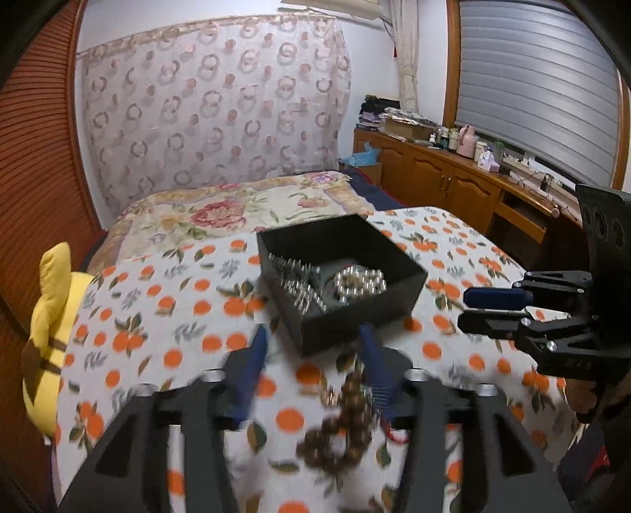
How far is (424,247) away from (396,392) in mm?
323

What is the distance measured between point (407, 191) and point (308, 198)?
0.92 m

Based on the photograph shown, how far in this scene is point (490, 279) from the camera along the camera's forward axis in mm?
295

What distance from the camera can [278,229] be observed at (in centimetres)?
25.8

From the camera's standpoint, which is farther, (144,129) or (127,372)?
(144,129)

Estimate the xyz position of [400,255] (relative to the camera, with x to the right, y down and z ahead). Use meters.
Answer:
(0.087, -0.013, 0.238)

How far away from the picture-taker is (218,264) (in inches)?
11.72

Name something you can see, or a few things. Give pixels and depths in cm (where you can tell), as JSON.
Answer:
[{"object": "wooden cabinet", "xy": [457, 175], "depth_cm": 124.5}, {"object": "yellow plush toy", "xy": [47, 336]}, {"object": "brown wooden bead bracelet", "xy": [343, 422]}, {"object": "cloth", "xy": [178, 316], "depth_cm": 22.6}, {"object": "floral cover", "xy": [237, 209], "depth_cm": 106.2}, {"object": "black open box", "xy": [398, 294], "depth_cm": 20.4}]

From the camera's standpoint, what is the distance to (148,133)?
1.35 metres

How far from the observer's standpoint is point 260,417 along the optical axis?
156 mm

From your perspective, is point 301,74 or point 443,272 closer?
point 443,272

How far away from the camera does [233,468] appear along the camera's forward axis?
0.12 metres

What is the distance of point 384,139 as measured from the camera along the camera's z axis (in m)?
1.75

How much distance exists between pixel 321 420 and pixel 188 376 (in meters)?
0.12

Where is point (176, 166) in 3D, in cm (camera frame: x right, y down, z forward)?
(-112.9, -83.4, 161.8)

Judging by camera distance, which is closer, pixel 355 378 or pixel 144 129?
pixel 355 378

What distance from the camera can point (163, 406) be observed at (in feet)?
0.20

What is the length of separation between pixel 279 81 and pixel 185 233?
1546 mm
